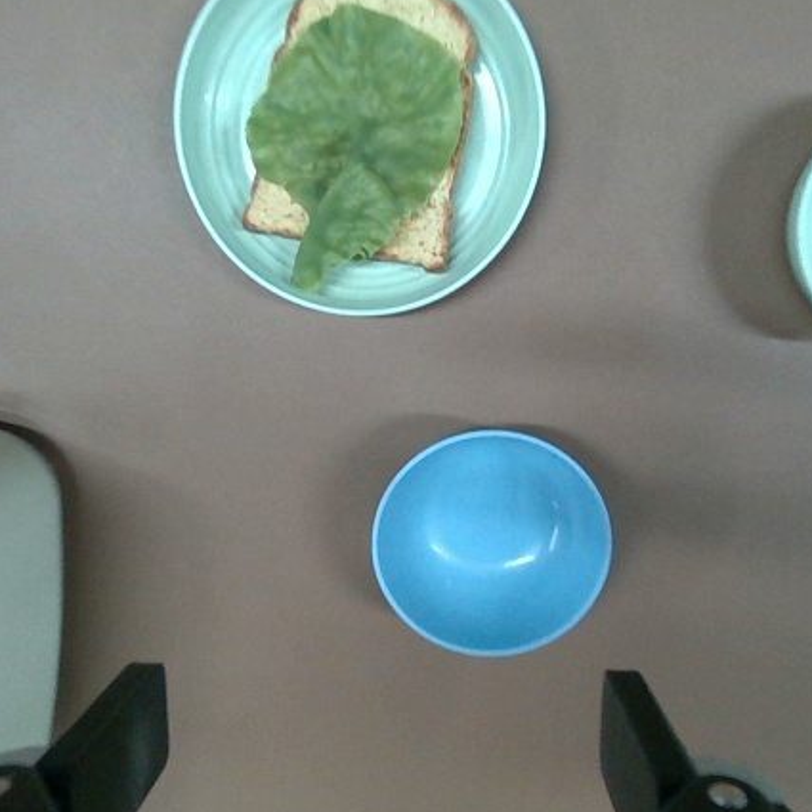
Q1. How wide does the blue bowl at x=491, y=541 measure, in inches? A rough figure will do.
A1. 5 in

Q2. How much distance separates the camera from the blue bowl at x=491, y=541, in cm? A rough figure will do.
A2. 47 cm

